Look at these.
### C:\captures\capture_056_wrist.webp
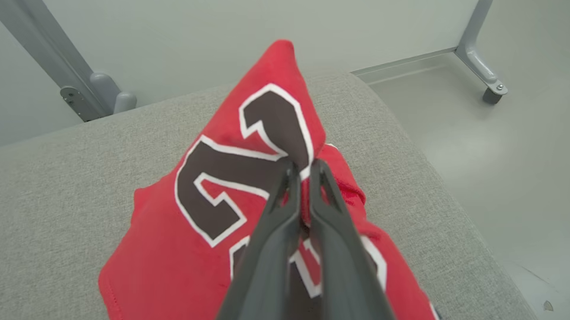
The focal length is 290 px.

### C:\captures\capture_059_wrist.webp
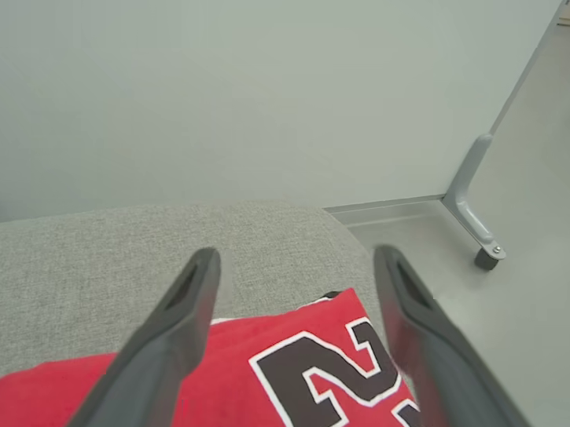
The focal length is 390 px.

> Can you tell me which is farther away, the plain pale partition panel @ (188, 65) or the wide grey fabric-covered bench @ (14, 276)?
plain pale partition panel
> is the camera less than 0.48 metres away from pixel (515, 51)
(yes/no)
No
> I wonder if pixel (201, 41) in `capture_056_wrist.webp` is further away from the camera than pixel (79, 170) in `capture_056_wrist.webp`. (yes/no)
Yes
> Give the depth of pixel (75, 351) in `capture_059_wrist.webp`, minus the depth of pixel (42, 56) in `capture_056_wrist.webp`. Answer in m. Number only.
-0.317
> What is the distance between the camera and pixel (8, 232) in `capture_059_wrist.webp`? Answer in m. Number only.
0.285
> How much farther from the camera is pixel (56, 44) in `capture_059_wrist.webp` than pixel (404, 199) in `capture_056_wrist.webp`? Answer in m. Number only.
0.188
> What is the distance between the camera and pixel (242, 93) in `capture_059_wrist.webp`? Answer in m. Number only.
0.608
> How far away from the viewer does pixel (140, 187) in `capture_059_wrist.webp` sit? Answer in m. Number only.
0.646
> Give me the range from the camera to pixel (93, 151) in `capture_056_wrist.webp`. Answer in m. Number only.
0.331
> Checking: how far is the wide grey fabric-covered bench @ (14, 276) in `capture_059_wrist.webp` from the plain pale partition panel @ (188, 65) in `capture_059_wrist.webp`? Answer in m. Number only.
0.389
